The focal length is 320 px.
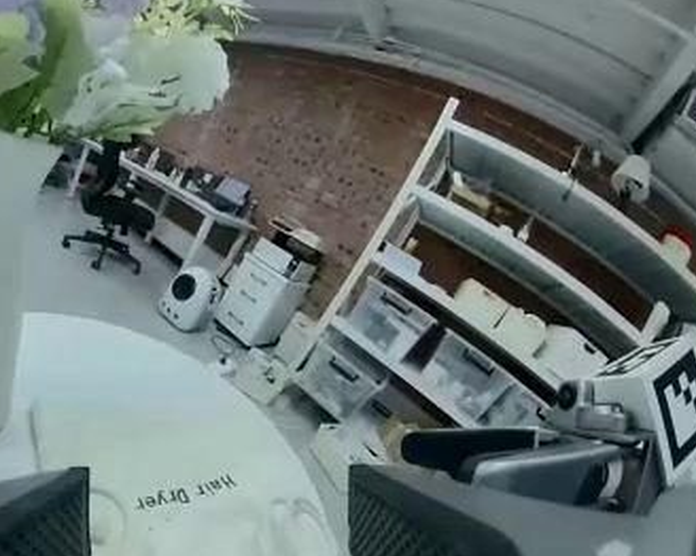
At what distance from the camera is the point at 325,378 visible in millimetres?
1750

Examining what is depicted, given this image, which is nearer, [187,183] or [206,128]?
[187,183]

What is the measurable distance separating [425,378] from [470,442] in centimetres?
162.4

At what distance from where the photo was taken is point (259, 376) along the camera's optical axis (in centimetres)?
171.3

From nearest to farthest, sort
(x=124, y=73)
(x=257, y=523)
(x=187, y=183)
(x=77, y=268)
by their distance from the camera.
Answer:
(x=124, y=73) < (x=257, y=523) < (x=77, y=268) < (x=187, y=183)

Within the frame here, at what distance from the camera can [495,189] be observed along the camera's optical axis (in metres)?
2.290

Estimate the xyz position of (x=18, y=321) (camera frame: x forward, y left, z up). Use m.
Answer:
(0.145, 0.225, -0.025)

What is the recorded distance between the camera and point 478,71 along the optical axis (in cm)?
236.6

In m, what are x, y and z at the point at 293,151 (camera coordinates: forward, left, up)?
(2.781, 0.423, 1.114)

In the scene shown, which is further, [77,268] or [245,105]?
[245,105]

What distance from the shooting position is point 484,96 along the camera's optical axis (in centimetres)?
242.8

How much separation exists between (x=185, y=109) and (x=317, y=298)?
8.037 ft

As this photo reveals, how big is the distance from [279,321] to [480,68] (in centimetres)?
244.8

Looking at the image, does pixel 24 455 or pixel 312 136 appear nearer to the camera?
pixel 24 455

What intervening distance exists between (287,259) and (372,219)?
784 mm

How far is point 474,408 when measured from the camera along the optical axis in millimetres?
1641

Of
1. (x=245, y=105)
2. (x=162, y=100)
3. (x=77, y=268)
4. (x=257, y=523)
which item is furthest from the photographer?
(x=245, y=105)

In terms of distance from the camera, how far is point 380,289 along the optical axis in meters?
1.808

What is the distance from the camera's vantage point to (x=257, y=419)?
404 mm

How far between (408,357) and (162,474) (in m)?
1.757

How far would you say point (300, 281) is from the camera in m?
2.283

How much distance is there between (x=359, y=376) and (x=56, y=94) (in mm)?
1709

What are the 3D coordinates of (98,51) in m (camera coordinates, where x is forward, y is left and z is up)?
(0.091, 0.088, 0.097)
